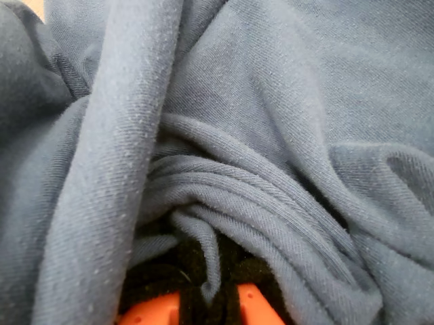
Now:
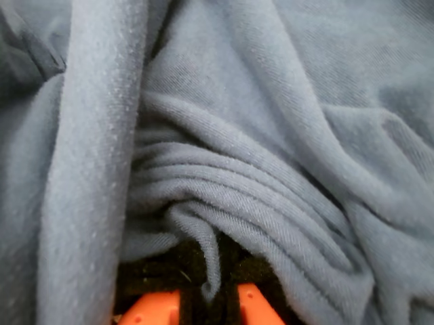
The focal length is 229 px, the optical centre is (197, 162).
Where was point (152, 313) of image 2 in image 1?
moved
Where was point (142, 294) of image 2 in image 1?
on the gripper
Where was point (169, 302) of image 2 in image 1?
moved
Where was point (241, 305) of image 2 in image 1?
on the gripper
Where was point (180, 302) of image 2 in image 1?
on the gripper
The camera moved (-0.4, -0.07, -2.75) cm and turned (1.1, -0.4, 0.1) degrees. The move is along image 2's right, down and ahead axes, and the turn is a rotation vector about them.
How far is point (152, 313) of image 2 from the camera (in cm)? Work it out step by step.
Match in image 1: it moved, so can't triangulate
Depth: about 6.9 cm
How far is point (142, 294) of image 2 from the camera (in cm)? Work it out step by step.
Match in image 1: it moves with the camera, so can't triangulate
Depth: about 7.7 cm
